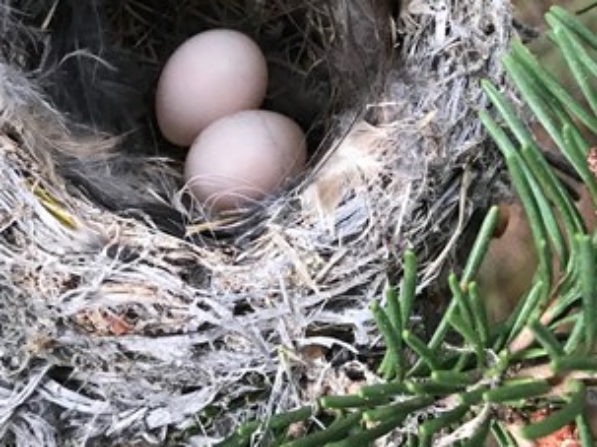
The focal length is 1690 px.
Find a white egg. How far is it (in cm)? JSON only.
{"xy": [243, 160], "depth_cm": 23.9}
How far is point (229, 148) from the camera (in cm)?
24.0
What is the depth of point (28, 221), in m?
0.194
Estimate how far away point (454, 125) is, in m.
0.193
